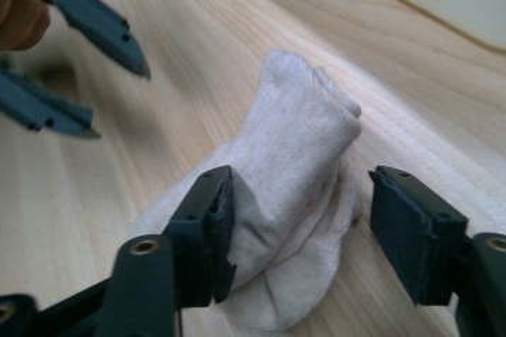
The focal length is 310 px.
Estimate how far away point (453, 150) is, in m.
0.112
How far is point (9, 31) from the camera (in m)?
0.161
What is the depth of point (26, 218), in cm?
16.5
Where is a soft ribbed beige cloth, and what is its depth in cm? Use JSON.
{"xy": [294, 186], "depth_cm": 8.5}
